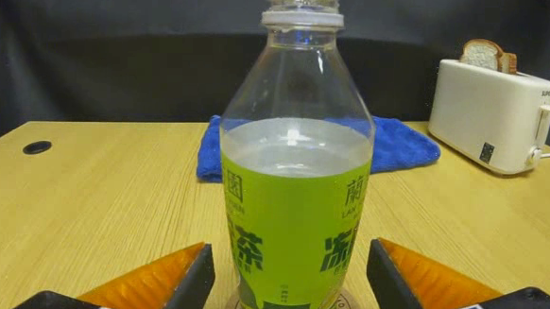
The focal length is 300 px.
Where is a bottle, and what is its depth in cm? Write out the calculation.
Location: (299, 128)
Edge pixels: (221, 151), (370, 167)
Apparent span = sqrt((370 - 221)**2 + (167 - 151)**2) = 150 px
Real span ~ 5.3 cm
Depth = focal length * real span / apparent span = 300 * 5.3 / 150 = 10.6 cm
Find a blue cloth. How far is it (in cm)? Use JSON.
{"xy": [403, 147], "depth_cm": 38.1}
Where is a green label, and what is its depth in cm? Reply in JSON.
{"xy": [294, 214], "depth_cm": 10.0}
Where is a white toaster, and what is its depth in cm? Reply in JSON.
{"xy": [491, 105], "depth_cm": 33.4}
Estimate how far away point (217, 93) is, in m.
0.498
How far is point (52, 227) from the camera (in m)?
0.195
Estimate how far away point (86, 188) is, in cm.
26.8
